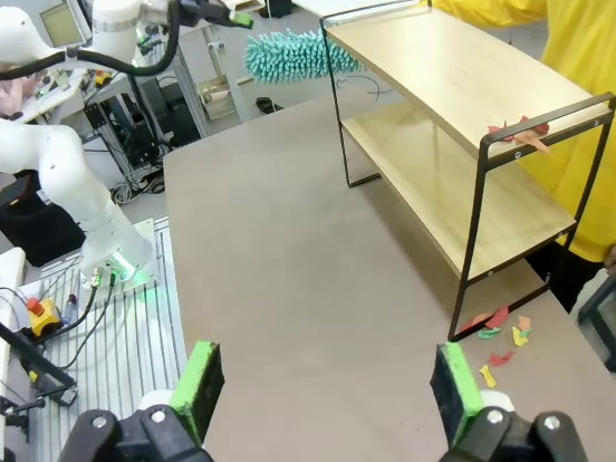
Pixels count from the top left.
> Say the depth of the spot at <46, 84>.
A. 120.7 centimeters
B. 219.6 centimeters
B. 219.6 centimeters
> Guess how far the spot at <558, 51> is from the lens.
A. 28.2 centimeters
B. 197.5 centimeters
C. 54.0 centimeters
D. 103.3 centimeters
C. 54.0 centimeters
> Camera-to-spot at <562, 90> range?
A. 8.6 centimeters
B. 37.2 centimeters
C. 4.1 centimeters
D. 17.9 centimeters
B. 37.2 centimeters
> Determine whether the spot at <536, 359> is positioned at a distance of less than 100 centimeters from the camera.
A. No
B. Yes
B. Yes
